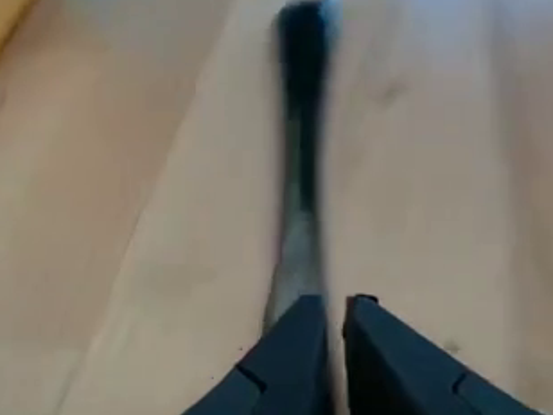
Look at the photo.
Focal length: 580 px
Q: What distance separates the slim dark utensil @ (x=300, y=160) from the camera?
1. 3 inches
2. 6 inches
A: 2
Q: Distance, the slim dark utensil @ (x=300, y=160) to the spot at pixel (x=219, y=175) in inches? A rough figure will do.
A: 1 inch
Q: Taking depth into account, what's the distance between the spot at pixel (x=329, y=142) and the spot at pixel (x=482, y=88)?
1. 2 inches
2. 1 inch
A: 1
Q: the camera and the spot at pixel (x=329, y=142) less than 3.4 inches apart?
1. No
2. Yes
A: 1
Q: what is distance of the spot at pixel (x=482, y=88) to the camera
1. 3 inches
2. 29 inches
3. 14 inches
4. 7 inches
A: 4
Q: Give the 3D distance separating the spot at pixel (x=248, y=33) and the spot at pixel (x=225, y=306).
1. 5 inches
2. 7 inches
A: 1
